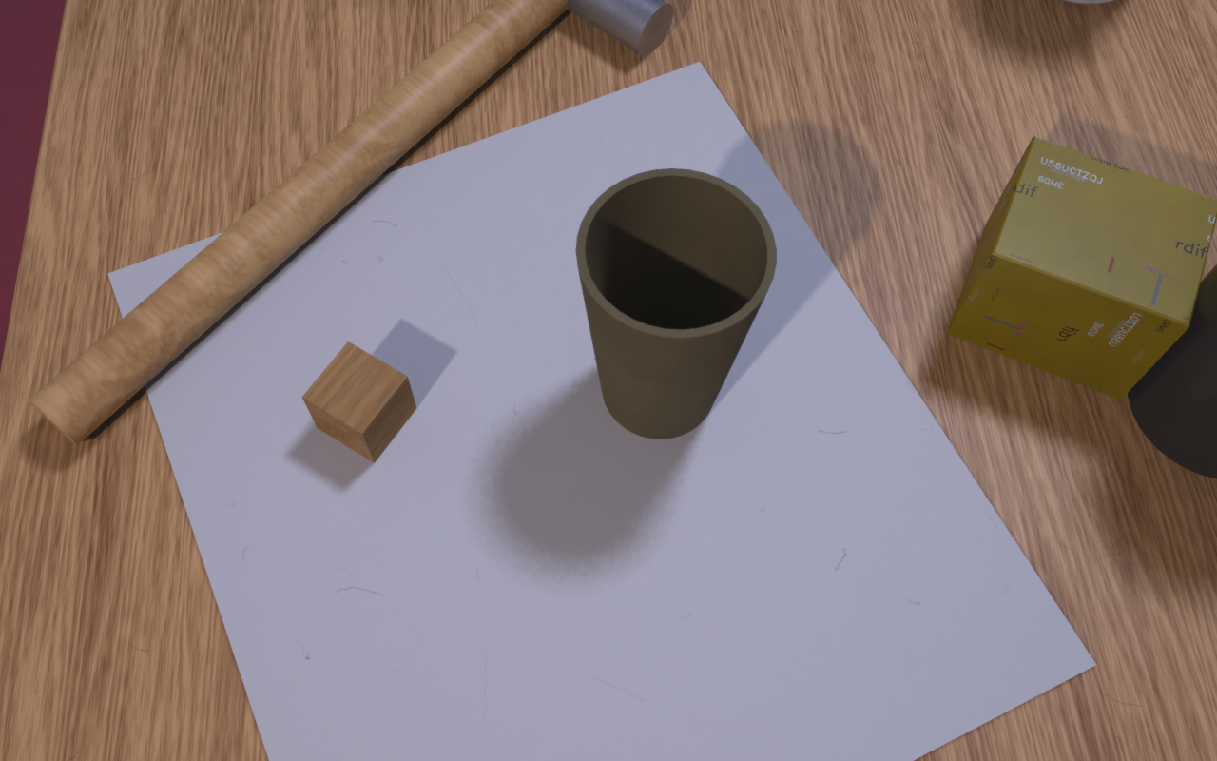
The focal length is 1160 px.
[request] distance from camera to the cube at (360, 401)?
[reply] 434 mm
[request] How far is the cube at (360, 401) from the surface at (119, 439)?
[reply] 104 mm
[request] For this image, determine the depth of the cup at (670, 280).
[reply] 443 mm
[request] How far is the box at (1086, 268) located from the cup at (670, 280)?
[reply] 153 mm
